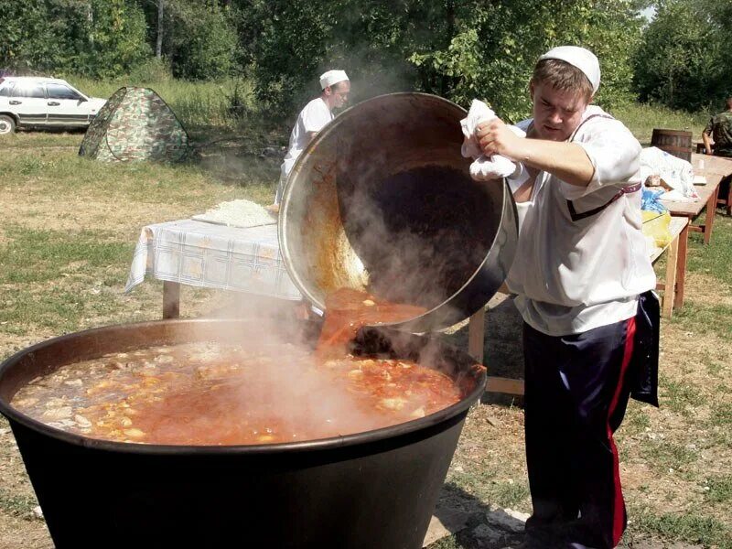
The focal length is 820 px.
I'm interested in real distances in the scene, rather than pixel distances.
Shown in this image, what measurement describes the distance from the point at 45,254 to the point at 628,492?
22.3 ft

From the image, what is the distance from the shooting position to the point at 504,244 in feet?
9.23

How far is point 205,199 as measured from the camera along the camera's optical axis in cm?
1279

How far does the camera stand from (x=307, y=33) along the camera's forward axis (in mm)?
15359

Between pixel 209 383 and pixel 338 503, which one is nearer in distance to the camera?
pixel 338 503

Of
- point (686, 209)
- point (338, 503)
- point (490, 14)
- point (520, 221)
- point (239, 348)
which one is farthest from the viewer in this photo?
point (490, 14)

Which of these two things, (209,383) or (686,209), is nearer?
(209,383)

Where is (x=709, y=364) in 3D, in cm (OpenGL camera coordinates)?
(267, -70, -638)

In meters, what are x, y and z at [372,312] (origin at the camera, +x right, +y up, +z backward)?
(0.03, -0.15, -3.19)

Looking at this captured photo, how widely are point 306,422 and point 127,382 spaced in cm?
81

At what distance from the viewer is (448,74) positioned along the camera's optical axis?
12391mm

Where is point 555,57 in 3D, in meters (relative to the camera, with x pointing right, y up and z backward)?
(0.62, 0.71, -2.69)

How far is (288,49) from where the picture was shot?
16266 millimetres

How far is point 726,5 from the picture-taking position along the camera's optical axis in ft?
127

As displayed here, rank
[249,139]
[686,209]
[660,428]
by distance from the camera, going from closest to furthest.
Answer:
[660,428] < [686,209] < [249,139]

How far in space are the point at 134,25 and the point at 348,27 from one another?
2729cm

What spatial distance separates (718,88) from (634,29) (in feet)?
67.4

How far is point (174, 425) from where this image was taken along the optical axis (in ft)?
8.85

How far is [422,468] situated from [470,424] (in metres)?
2.56

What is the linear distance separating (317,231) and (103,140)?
1403 centimetres

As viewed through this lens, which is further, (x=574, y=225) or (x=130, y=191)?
(x=130, y=191)

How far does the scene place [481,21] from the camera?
42.0 ft

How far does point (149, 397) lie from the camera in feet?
9.73
